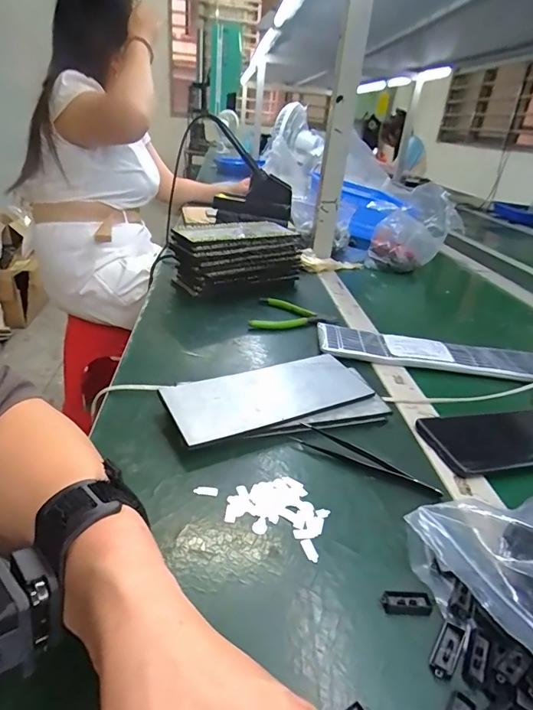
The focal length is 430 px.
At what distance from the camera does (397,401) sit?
0.46 metres

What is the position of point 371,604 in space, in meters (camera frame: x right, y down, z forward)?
(0.065, 0.153, 0.263)

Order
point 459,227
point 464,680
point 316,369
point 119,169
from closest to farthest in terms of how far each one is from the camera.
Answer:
point 464,680 → point 316,369 → point 459,227 → point 119,169

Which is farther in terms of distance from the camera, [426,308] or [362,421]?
[426,308]

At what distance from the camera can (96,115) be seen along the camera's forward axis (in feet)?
3.36

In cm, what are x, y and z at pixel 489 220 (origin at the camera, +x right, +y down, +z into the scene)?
(89.3, -53.7, 171.2)

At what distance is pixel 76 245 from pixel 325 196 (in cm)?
63.5

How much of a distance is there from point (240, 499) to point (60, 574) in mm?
147

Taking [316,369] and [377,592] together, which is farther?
[316,369]

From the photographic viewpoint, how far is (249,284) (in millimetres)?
690

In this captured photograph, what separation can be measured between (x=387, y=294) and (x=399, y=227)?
141 millimetres

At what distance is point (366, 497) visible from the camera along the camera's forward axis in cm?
33.9

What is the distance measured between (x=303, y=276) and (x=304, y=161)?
2.950 ft

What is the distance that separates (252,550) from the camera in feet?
0.95

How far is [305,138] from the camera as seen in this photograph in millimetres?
1472

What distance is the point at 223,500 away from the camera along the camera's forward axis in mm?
323

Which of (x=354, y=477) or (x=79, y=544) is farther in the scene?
(x=354, y=477)

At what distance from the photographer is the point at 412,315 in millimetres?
956

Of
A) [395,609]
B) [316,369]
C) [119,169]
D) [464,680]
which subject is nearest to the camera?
[464,680]

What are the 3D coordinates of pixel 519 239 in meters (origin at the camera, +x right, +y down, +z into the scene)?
(0.882, -0.404, 1.492)

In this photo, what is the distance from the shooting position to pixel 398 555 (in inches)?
11.57

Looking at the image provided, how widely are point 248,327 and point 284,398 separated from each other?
0.20m
